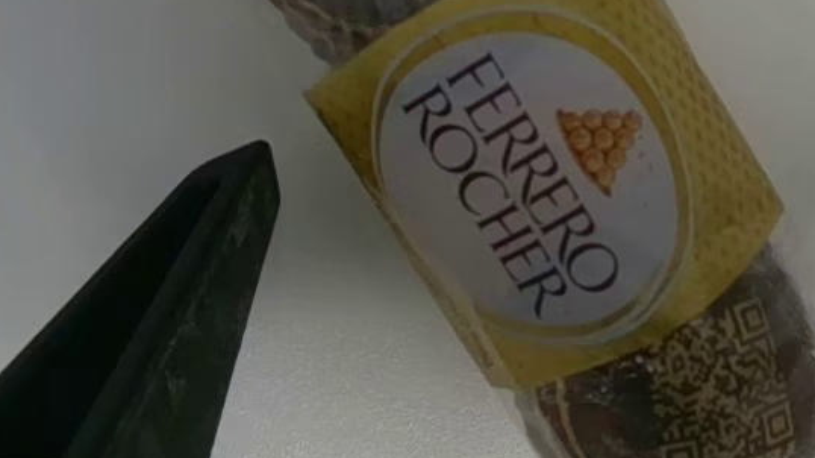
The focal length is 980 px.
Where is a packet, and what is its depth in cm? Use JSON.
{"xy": [515, 100], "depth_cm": 10.4}
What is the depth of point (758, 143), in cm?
14.5
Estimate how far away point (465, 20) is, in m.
0.103
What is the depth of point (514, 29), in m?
0.104
